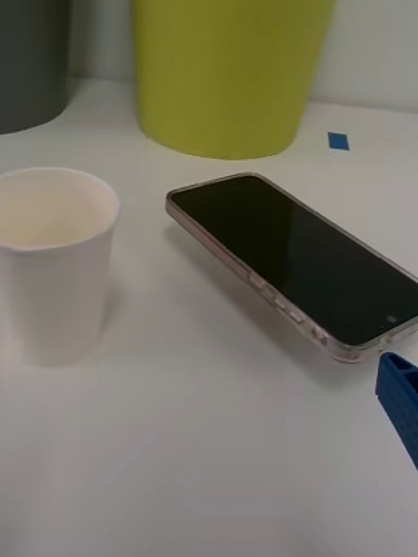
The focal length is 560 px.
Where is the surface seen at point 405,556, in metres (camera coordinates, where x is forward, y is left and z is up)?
(0.237, -0.076, -0.107)

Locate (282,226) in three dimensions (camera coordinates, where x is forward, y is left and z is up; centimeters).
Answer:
(34.6, -4.5, 3.2)

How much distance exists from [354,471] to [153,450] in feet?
0.293

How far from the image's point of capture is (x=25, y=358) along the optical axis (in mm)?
286

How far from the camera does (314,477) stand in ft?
0.850

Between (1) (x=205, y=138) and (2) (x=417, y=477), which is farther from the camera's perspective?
(1) (x=205, y=138)

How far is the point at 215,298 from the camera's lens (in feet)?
1.133

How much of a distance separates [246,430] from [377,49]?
18.90 inches

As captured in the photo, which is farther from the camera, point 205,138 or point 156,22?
point 205,138

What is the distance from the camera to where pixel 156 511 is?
0.780ft

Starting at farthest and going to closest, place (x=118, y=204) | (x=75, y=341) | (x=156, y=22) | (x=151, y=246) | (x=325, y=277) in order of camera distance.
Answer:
1. (x=156, y=22)
2. (x=151, y=246)
3. (x=325, y=277)
4. (x=75, y=341)
5. (x=118, y=204)

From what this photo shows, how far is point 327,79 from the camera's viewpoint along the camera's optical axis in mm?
619

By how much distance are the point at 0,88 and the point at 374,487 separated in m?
0.416

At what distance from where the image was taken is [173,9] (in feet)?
1.373

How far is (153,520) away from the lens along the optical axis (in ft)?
0.771

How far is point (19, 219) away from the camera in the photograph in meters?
0.282

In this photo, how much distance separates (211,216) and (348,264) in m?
0.085

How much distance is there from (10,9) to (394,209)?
352 mm

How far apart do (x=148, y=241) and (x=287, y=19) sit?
0.207 metres

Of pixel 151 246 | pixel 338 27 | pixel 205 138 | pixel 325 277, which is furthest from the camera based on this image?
pixel 338 27

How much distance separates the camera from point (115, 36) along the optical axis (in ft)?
1.951

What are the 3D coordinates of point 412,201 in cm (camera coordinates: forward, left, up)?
(46.9, -16.7, 6.4)

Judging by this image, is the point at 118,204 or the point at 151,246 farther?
the point at 151,246
